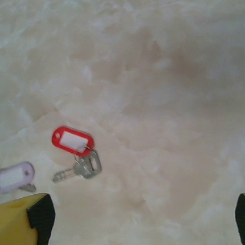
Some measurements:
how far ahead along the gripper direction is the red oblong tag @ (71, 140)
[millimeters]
124 millimeters.
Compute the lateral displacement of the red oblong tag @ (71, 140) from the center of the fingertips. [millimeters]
Left 73 millimeters.
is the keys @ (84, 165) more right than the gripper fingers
Nope.
